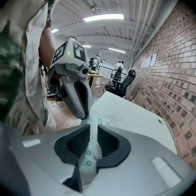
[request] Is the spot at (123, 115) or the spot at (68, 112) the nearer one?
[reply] the spot at (123, 115)
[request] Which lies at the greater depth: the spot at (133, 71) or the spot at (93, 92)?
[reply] the spot at (93, 92)
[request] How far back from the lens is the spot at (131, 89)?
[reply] about 1.94 meters
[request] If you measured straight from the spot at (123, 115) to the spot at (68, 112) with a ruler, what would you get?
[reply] about 1.23 meters
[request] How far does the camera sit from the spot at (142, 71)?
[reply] about 1.36 meters
